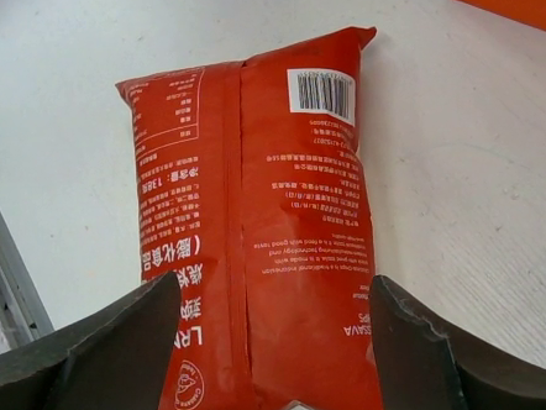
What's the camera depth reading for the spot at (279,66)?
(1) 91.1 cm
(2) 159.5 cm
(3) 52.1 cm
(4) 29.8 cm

4

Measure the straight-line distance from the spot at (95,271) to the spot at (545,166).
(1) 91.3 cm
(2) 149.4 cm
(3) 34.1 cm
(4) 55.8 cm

3

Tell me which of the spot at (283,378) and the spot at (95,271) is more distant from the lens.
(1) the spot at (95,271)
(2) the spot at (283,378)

1

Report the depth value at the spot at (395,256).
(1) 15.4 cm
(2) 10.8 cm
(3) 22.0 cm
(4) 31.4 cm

4

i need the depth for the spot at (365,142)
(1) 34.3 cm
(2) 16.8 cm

1

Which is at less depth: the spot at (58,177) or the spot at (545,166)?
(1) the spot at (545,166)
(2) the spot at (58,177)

1

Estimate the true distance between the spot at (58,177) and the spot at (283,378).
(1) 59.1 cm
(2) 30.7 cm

2

